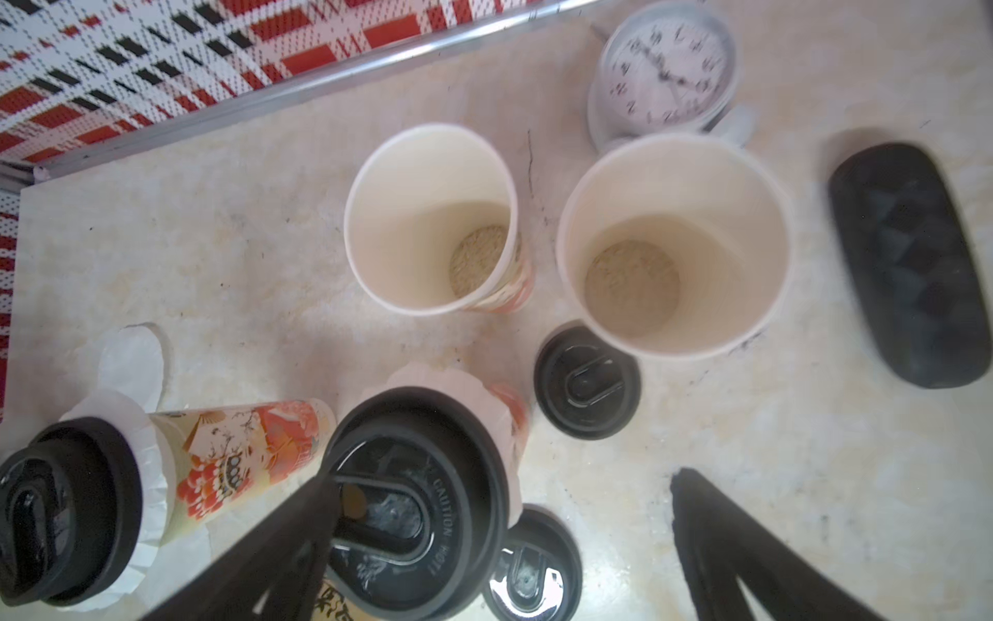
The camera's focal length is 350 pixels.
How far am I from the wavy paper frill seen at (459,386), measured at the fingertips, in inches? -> 2.6 inches
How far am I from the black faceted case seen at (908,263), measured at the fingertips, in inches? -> 12.4 inches
